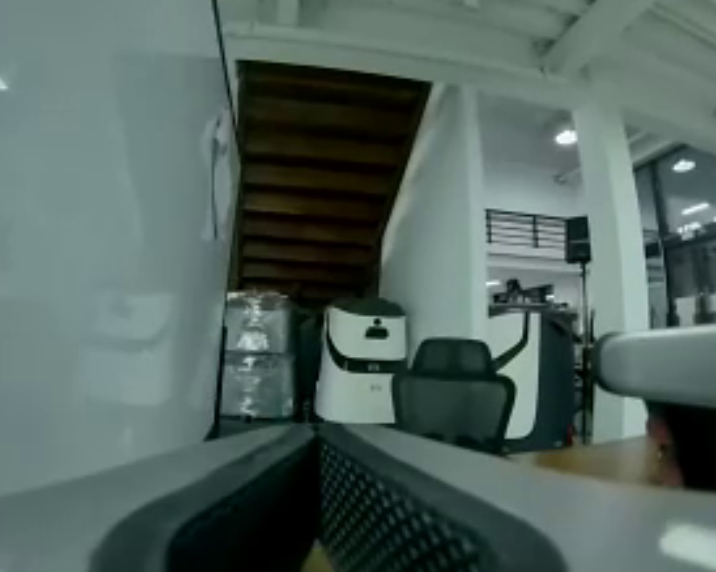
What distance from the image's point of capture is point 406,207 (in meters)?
3.013

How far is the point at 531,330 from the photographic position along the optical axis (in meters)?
2.332

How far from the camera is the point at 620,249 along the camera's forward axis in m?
2.012

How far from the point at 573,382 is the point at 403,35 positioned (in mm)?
2234

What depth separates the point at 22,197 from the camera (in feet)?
0.624

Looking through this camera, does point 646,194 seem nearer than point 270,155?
No

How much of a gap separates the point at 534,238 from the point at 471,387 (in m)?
5.284

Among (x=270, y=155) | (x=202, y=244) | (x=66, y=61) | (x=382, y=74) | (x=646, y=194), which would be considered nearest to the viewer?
(x=66, y=61)

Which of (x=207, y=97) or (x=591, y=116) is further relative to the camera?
(x=591, y=116)

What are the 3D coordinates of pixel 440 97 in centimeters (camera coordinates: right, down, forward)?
(58.0, -123.2, 244.1)

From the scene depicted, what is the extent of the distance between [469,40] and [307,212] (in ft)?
5.355

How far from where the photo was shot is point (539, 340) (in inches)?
91.71

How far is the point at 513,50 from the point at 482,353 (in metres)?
1.707

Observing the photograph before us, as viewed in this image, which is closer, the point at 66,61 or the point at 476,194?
the point at 66,61

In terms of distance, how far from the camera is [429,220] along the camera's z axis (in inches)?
101.70

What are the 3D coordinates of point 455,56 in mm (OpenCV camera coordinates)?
(559, -1201, 1879)

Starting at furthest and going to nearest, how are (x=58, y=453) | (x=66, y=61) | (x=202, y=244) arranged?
(x=202, y=244) > (x=58, y=453) > (x=66, y=61)

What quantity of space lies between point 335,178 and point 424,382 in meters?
1.644

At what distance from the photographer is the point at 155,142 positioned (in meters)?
0.429

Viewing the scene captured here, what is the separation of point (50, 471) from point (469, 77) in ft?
7.719

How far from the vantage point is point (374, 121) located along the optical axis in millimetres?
2440

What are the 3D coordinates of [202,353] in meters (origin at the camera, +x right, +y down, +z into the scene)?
(-0.384, 0.180, 0.946)

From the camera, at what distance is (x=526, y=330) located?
7.631ft
